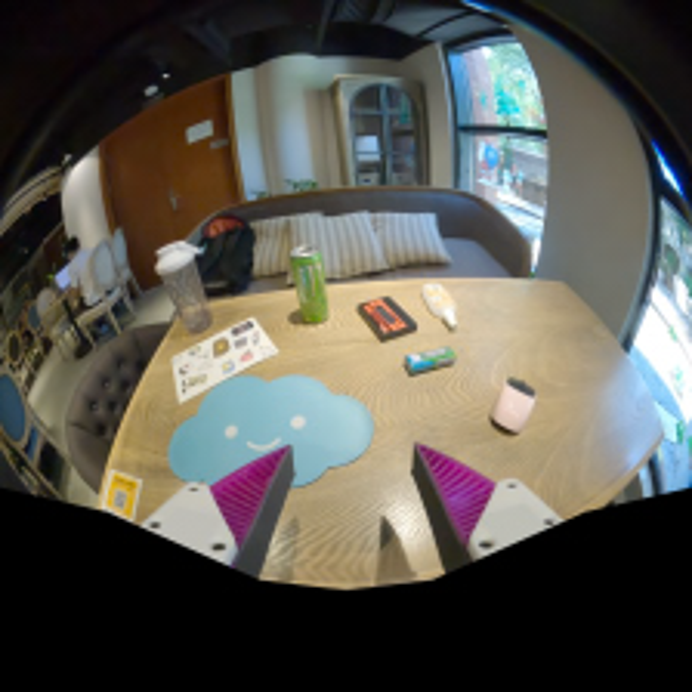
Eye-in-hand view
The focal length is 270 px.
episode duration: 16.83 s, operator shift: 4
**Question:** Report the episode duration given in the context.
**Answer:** The episode duration is 16.83 s.

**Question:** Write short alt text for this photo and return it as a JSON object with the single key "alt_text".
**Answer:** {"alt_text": "Fisheye view of a two-jawed gripper over a wooden table with assorted small items, with a sofa and striped cushions behind it."}

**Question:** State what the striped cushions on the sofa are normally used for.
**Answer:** They are used to make sitting or leaning back on the sofa more comfortable.

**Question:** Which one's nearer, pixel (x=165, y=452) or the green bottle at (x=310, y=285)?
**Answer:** pixel (x=165, y=452)

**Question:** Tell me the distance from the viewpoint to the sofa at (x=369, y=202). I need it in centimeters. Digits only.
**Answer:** 136.6

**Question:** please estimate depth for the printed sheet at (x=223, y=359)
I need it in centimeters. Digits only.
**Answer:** 49.5

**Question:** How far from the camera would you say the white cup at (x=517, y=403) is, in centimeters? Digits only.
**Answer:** 32.5

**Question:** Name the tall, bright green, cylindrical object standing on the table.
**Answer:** A drink can

